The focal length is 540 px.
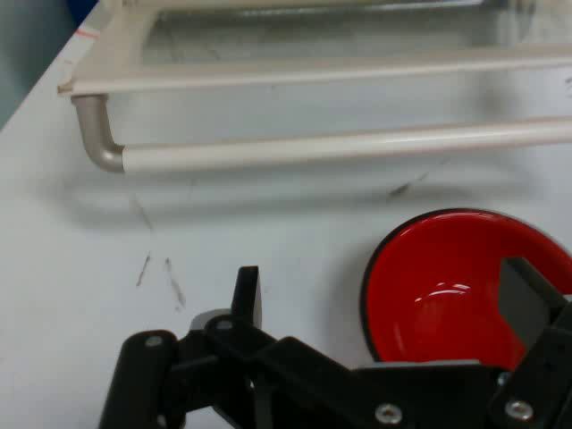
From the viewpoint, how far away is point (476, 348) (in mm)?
350

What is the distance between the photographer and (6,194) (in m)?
0.434

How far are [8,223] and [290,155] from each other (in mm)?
243

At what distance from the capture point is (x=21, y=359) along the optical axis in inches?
14.06

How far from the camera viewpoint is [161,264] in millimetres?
395

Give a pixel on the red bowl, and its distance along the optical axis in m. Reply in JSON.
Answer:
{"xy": [469, 290], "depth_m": 0.368}

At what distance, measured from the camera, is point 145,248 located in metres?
0.403

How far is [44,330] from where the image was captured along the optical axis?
1.210ft

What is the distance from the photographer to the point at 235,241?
1.324ft

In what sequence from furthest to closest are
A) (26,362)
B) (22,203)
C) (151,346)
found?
(22,203)
(26,362)
(151,346)

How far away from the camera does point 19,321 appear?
37.2cm

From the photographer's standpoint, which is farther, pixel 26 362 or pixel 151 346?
pixel 26 362

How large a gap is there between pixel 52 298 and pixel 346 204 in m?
0.224

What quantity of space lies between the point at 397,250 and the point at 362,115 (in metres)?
0.169

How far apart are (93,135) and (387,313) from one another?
0.690 ft

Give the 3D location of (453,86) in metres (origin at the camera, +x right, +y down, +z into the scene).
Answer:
(0.151, -0.116, 0.494)

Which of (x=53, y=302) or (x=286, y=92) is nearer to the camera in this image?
(x=53, y=302)

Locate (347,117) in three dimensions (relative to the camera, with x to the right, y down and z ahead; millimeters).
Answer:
(53, -84, 472)
